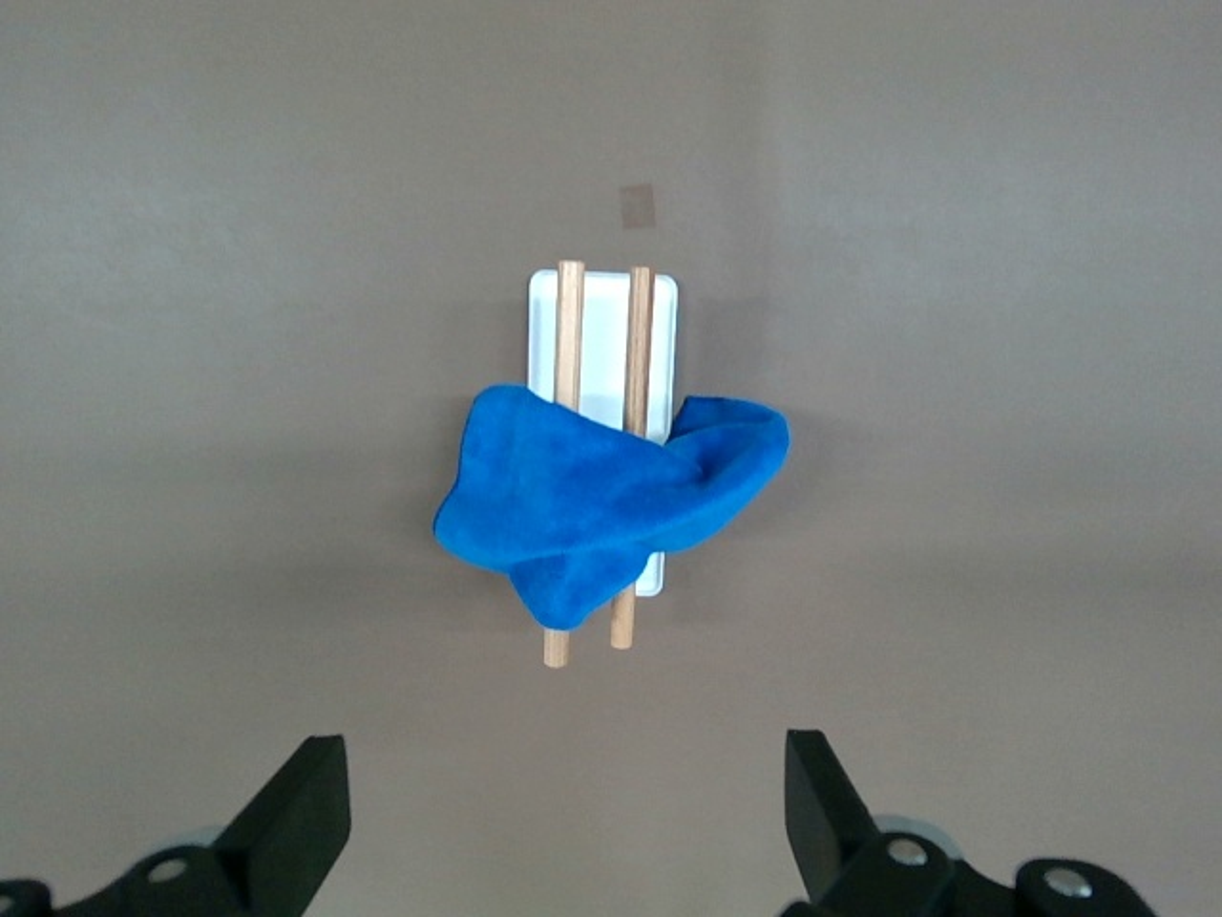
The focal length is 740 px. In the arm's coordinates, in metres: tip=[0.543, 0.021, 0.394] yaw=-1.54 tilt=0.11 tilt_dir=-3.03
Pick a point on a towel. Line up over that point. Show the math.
Towel: at (562, 505)
Going straight down, the gripper lands at: (594, 494)
Gap right in the picture ≈ -0.018 m
Gap up in the picture ≈ -0.005 m
Picture right, in the arm's axes = (cos(yaw), sin(yaw)) = (cos(-1.54), sin(-1.54)) = (0.031, -1.000)
Picture up, in the arm's axes = (-sin(yaw), cos(yaw)) = (1.000, 0.031)
Move = gap right × picture right + gap up × picture up = -0.018 × (0.031, -1.000) + (-0.005) × (1.000, 0.031) = (-0.006, 0.018) m
New position = tip + move = (0.543, 0.021) + (-0.006, 0.018) = (0.537, 0.039) m
Distance to move = √((-0.006)² + 0.018²) = 0.019 m
Lined up before the move (within 0.02 m)? 0.019 < 0.02, so yes
